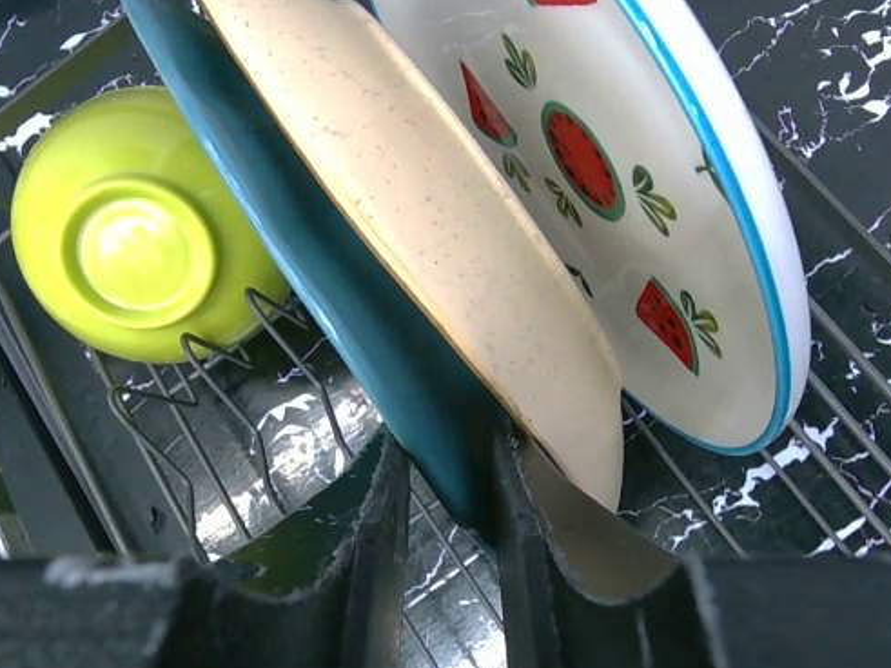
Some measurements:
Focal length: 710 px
**Question:** How far to go forward till I'm level with the yellow-green bowl seen at [135, 242]? Reply in plain English.
**Answer:** Looks like 9 centimeters.

**Question:** Please report the distance between the fingertips and the white watermelon-patterned plate seen at [579, 97]. Reply in plain English.
**Answer:** It measures 9 centimeters.

**Question:** Forward distance along the approach axis, fingertips to the dish rack seen at [873, 472]? Reply in plain English.
**Answer:** About 6 centimeters along the axis.

**Question:** Side of the yellow-green bowl seen at [135, 242] with respect to the end effector: left or right? Reply in plain English.
**Answer:** Pretty sure it's left.

**Question:** Please estimate the fingertips' distance from the teal plate seen at [441, 414]. Reply in plain English.
**Answer:** Distance is 2 centimeters.

**Question:** To get my fingers lined up with the dish rack seen at [873, 472], which way and how far do I move sideways? Reply in plain English.
**Answer:** About 17 centimeters to the right.

